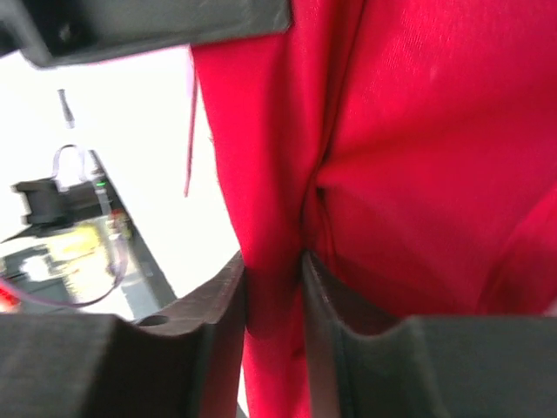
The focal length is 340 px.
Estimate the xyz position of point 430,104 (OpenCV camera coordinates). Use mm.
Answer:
(41, -29, 91)

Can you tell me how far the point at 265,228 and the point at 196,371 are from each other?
68 millimetres

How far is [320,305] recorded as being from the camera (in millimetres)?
88

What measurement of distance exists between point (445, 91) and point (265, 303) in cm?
9.0

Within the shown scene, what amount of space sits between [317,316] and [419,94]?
6.5cm

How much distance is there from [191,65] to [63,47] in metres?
0.096

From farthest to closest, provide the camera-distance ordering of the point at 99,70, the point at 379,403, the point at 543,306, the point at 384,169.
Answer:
the point at 99,70
the point at 384,169
the point at 543,306
the point at 379,403

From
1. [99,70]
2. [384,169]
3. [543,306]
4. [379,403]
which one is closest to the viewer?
[379,403]

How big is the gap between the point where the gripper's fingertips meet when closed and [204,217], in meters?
0.126

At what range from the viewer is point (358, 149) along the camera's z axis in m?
0.112

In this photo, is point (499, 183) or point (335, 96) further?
point (335, 96)

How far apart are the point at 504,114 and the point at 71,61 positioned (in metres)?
0.129

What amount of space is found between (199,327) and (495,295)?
0.258ft

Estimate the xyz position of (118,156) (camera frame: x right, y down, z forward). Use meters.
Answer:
(-0.209, -0.074, 0.445)

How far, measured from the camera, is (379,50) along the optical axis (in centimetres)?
9.7

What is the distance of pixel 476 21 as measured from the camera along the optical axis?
7.8 centimetres

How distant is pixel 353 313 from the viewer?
0.079m

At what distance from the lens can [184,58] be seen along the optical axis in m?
0.205

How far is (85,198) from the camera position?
1.784 ft

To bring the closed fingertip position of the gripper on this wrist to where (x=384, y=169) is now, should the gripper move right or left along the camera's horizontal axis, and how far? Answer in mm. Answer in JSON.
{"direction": "right", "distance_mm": 34}

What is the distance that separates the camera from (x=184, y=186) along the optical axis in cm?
27.4

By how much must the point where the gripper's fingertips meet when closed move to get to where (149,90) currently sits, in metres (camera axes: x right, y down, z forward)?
(-0.102, -0.117, 0.121)

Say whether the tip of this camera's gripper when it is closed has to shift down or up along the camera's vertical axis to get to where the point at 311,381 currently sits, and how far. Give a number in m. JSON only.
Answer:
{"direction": "down", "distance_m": 0.029}

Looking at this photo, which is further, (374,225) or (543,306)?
(374,225)

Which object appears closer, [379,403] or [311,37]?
[379,403]

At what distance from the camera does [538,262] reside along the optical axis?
81 mm

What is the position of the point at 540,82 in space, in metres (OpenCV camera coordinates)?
(0.056, -0.028, 0.073)
